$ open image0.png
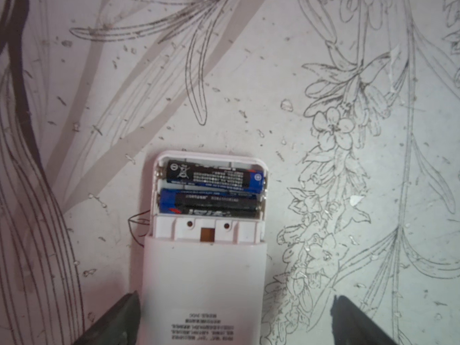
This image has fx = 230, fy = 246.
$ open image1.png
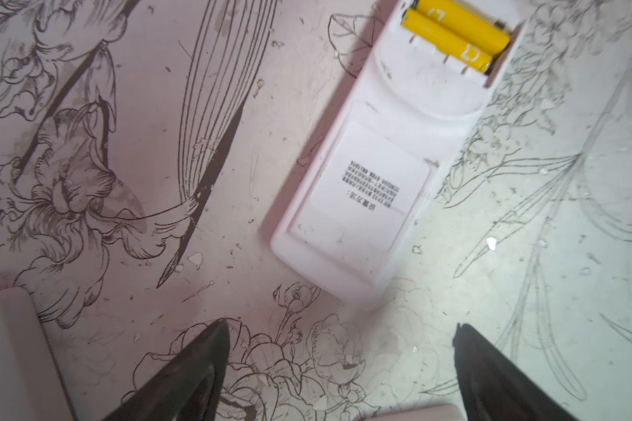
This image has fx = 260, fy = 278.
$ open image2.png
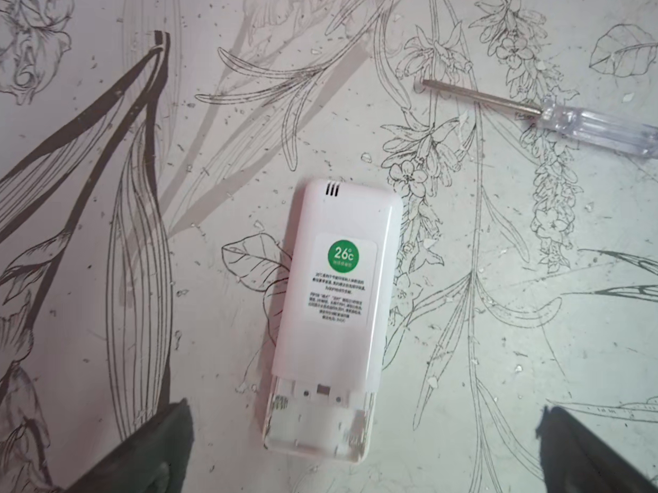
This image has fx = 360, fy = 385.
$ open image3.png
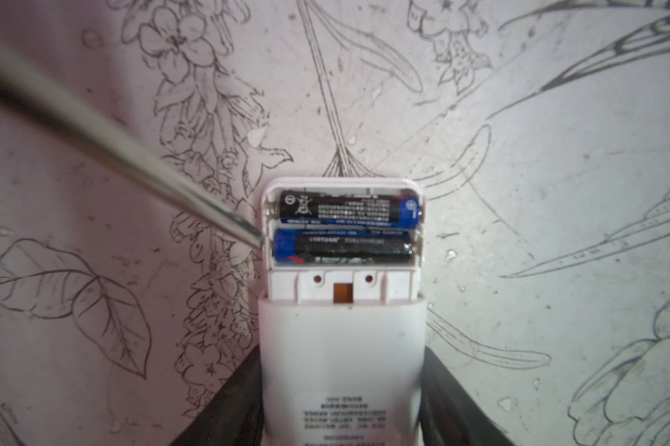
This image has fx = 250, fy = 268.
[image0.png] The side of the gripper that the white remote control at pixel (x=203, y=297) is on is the left.
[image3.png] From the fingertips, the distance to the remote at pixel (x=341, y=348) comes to 22 mm.
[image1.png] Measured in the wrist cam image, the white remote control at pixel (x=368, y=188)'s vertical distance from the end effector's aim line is 37 mm up.
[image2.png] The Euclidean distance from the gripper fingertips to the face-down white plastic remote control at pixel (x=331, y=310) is 86 mm.
